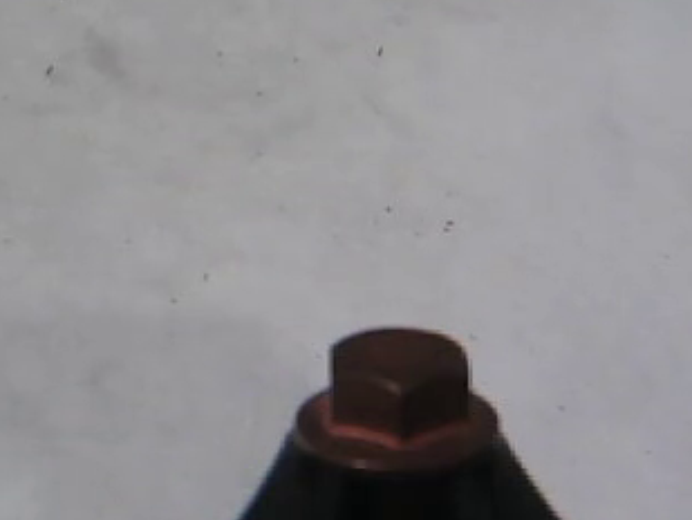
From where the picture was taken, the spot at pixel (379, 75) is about 30.8 cm away.
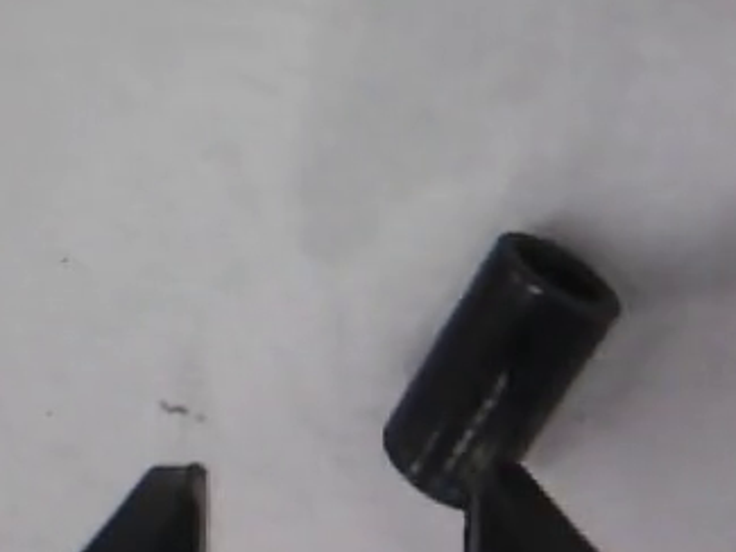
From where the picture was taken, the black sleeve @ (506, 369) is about 14.1 cm away.
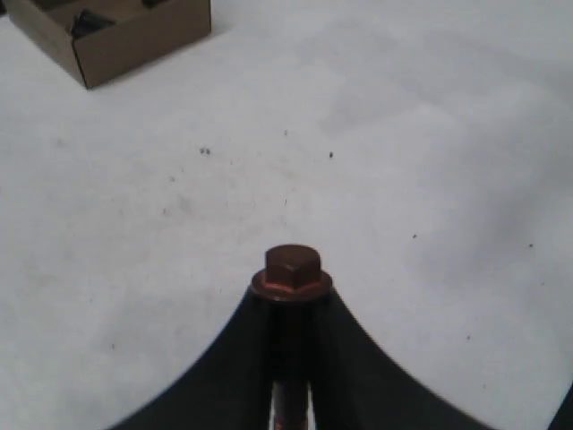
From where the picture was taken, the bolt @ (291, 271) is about 10.1 cm away.
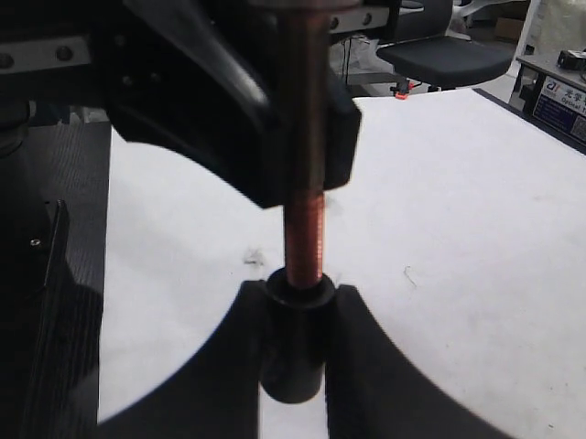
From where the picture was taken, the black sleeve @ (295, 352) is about 11.2 cm away.
